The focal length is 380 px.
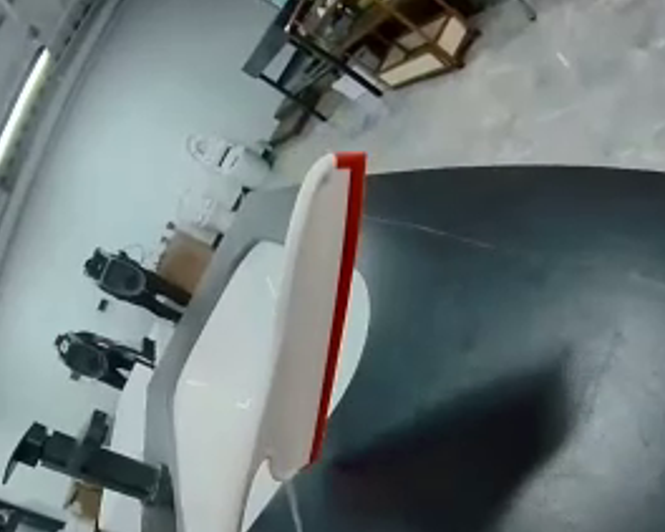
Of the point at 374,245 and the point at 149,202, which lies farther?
the point at 149,202

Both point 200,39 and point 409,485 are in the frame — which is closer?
point 409,485

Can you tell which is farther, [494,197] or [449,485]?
[494,197]

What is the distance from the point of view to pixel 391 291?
25.2 centimetres

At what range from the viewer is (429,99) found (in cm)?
221.5

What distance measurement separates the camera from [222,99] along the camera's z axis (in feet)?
15.327

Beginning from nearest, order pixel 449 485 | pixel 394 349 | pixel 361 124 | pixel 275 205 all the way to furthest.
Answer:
pixel 449 485 → pixel 394 349 → pixel 275 205 → pixel 361 124

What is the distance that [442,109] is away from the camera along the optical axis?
2.053 meters

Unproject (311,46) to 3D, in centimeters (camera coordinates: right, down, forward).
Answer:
(-7.7, -143.7, 252.0)

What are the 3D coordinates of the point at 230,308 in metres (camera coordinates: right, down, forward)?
(-0.159, 0.064, 0.592)

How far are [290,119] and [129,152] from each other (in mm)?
1920

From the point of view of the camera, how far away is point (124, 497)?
126.7cm

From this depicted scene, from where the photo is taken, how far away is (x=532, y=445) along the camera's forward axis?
13.1cm

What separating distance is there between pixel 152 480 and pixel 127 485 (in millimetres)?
34

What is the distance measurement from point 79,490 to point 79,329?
2.104m

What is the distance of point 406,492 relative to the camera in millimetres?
155

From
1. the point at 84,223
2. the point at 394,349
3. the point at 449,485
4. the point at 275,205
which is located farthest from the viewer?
the point at 84,223

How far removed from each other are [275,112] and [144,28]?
1.899 meters

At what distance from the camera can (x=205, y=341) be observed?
0.611m

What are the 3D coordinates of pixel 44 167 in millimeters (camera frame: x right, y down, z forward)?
(-3280, -1401, 3820)

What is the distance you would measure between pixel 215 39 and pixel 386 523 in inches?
215.57

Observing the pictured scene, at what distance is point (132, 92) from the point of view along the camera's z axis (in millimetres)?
4197

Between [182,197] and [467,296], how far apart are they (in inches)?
190.11
